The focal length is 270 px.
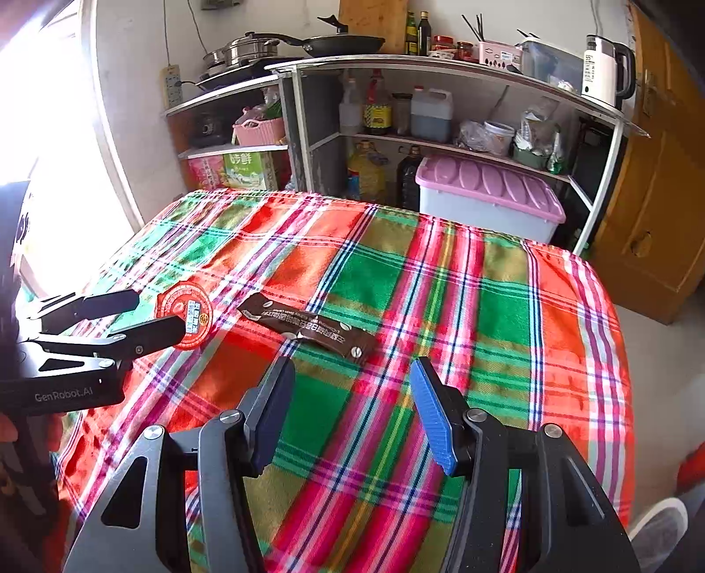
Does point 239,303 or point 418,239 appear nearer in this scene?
point 239,303

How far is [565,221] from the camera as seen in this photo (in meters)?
0.795

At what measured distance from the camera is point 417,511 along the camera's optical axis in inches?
3.85

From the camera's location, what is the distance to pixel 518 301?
182mm

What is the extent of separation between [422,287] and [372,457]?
12.5cm

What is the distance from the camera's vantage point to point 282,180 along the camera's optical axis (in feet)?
3.595

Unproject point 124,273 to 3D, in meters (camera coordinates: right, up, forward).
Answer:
(-0.268, 0.028, 0.239)

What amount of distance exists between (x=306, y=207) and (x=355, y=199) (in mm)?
970

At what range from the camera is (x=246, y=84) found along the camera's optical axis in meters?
0.653

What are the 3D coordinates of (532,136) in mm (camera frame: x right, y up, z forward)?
(646, 568, 677)

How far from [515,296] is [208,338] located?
0.764ft

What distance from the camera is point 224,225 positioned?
27.9 cm

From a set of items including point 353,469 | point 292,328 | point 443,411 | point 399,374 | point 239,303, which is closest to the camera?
point 443,411

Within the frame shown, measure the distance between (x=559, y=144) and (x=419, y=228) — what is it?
94.6 centimetres

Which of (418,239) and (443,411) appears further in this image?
(418,239)

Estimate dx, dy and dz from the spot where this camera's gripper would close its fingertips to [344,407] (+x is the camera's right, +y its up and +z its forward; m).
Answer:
(-0.004, -0.024, 0.011)

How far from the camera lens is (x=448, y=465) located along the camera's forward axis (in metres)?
0.064

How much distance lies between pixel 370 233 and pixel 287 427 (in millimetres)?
172

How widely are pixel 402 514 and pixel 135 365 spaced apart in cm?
20.5

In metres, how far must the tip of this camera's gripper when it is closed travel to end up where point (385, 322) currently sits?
0.057

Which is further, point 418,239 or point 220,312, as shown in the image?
point 418,239

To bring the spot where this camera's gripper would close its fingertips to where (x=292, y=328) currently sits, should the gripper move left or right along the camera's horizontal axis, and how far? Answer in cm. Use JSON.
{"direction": "left", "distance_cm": 3.8}

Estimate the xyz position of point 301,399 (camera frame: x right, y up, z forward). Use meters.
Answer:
(-0.028, -0.058, 0.145)

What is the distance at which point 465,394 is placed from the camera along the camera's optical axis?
0.453 ft

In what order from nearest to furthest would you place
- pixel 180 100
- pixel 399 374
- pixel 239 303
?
pixel 399 374 → pixel 239 303 → pixel 180 100

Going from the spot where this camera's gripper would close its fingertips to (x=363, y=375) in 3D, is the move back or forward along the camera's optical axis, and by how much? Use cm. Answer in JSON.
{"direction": "forward", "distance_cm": 2.4}

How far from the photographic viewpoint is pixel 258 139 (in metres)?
0.823
